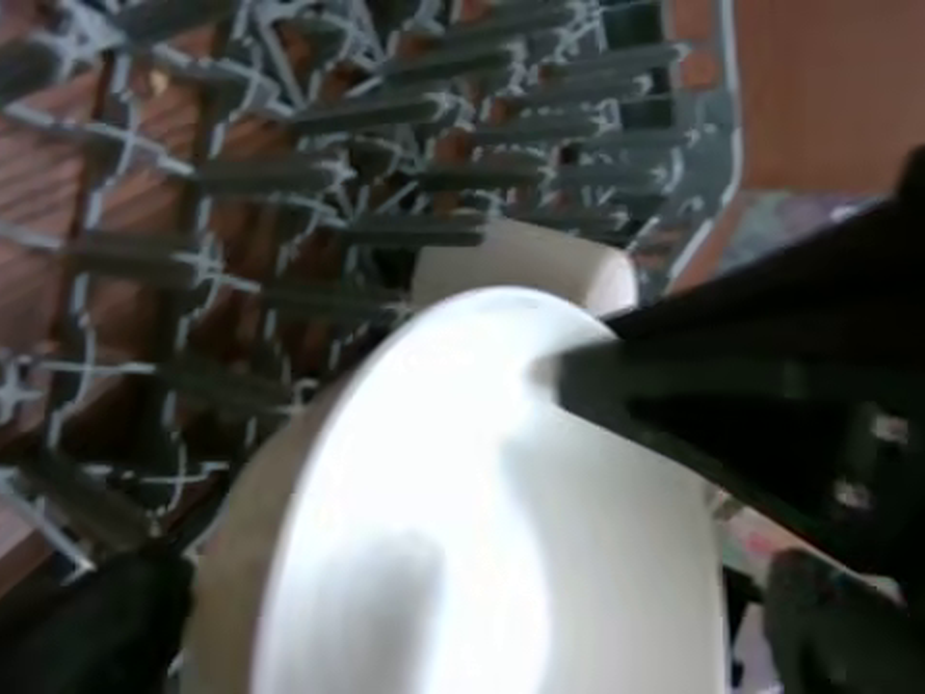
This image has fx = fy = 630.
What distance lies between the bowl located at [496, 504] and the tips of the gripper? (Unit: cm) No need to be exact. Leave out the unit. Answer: 6
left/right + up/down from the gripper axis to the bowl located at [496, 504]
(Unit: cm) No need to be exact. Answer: right by 1; down by 3
